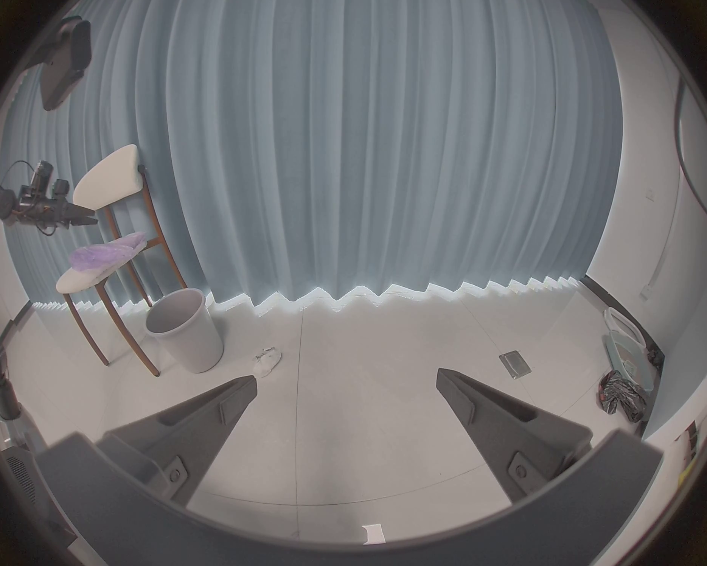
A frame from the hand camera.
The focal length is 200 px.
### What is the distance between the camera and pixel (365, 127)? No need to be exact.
528 mm

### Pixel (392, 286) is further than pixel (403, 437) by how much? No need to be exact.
542 mm

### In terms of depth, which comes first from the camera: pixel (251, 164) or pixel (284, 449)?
Pixel (284, 449)

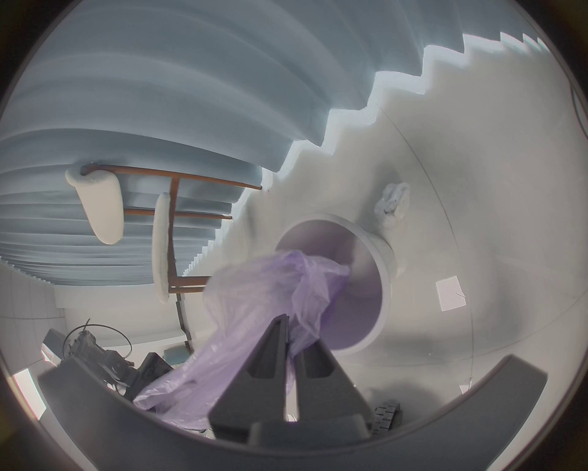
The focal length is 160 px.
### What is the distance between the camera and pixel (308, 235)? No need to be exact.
305 mm

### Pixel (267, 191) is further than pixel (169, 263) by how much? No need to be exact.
345 mm

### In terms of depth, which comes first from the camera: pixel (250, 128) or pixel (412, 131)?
Pixel (412, 131)

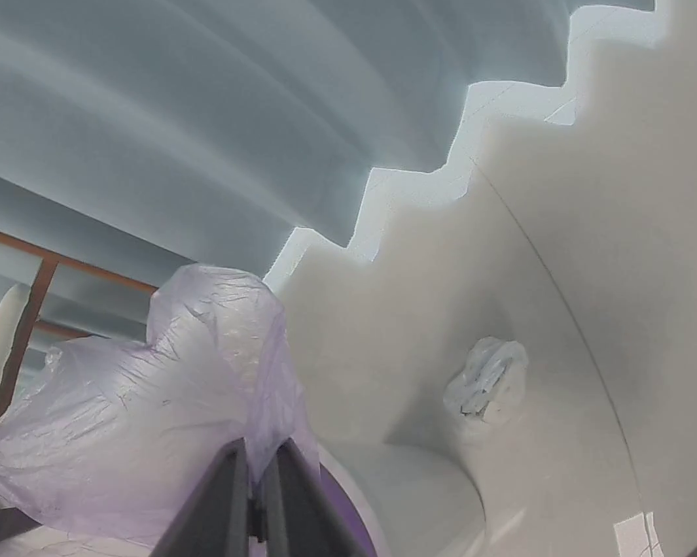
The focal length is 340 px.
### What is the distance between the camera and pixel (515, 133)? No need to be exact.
440 mm

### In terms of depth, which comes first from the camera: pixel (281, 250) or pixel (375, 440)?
Pixel (375, 440)

